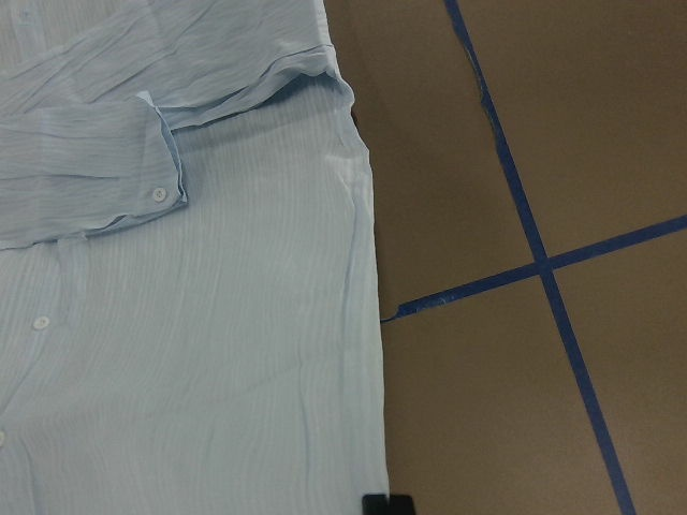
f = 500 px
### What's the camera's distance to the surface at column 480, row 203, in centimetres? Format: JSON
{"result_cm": 39}

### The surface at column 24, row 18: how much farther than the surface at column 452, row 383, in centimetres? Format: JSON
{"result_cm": 8}

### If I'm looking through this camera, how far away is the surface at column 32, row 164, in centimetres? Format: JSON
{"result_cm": 45}

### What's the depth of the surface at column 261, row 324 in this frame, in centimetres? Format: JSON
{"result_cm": 41}

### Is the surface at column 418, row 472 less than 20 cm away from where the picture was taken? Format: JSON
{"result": false}

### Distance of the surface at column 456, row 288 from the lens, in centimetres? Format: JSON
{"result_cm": 39}

